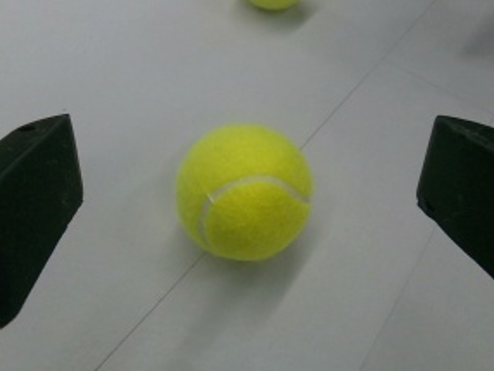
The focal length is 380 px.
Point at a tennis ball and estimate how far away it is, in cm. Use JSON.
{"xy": [242, 183], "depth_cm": 15.6}
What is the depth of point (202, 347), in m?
0.172
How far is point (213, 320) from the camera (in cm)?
18.0
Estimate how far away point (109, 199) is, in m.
0.216
